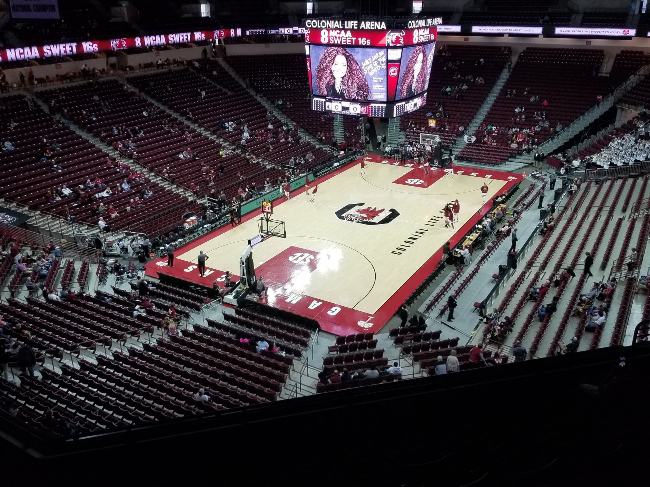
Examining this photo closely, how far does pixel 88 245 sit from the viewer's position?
21.8 meters

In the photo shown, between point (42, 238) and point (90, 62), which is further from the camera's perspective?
point (90, 62)

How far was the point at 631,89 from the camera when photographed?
3418cm

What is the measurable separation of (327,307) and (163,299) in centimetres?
557

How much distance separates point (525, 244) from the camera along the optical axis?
794 inches

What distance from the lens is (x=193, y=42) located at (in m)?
39.8

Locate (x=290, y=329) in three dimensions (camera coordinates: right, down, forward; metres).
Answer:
(-1.05, 2.63, 16.09)

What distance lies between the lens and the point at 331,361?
14.1m

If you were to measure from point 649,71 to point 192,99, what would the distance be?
30979 millimetres

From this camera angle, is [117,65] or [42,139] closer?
[42,139]

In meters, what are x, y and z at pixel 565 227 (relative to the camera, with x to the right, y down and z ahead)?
(9.82, -0.65, 21.31)

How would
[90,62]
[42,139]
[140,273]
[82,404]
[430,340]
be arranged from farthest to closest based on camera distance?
[90,62]
[42,139]
[140,273]
[430,340]
[82,404]

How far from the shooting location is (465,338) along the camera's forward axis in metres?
16.0

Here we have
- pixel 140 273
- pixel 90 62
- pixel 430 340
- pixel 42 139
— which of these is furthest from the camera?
pixel 90 62

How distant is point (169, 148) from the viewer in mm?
30500

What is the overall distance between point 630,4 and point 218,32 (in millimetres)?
29072

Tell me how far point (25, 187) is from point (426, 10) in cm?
3580

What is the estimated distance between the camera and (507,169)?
3341cm

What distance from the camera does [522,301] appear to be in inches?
637

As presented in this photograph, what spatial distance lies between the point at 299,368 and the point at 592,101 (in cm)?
3135

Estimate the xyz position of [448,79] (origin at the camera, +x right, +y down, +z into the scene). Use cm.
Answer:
(997, -1320, 4182)

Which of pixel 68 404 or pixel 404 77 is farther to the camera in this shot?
pixel 404 77

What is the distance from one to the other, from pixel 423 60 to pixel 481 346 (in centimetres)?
1383
